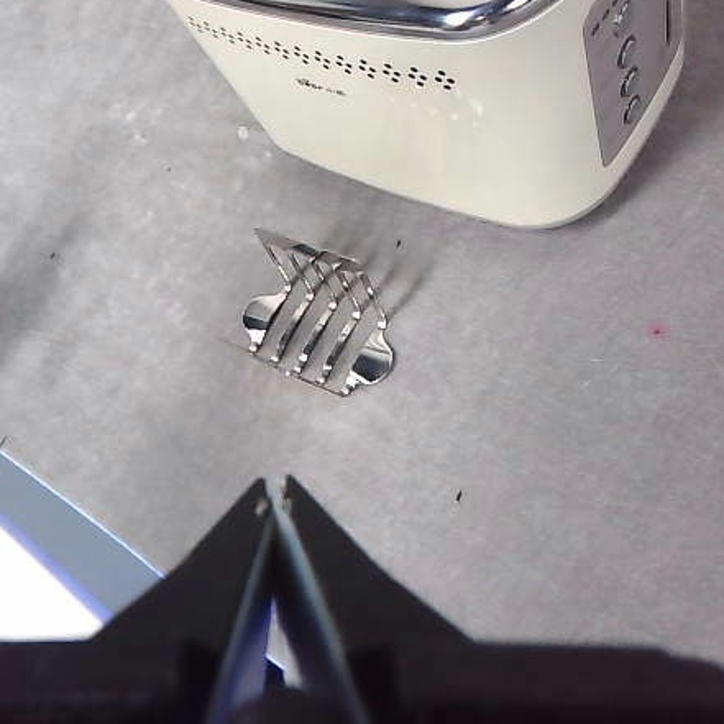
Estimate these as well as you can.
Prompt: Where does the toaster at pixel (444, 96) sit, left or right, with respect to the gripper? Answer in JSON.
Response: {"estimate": "right"}

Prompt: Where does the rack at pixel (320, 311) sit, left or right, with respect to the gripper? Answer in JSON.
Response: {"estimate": "right"}

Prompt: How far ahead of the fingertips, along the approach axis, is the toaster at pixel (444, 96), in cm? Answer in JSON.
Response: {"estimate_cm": 24.3}

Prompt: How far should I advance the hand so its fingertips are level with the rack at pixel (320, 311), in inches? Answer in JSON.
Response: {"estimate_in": 13.8}

